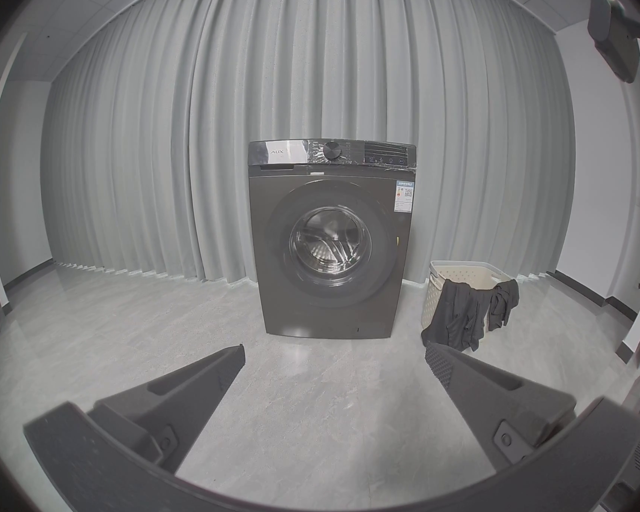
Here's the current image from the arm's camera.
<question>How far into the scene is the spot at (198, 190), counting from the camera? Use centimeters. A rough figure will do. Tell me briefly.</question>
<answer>Roughly 113 centimeters from the viewpoint.</answer>
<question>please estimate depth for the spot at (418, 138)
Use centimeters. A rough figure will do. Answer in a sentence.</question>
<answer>It's roughly 103 centimeters from the lens.</answer>
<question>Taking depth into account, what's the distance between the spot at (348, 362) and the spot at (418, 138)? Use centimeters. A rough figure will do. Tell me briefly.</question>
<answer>133 centimeters</answer>
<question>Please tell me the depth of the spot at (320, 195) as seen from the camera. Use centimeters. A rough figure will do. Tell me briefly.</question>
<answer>Around 64 centimeters.</answer>
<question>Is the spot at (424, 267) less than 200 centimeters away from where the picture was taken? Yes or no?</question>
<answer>Yes</answer>
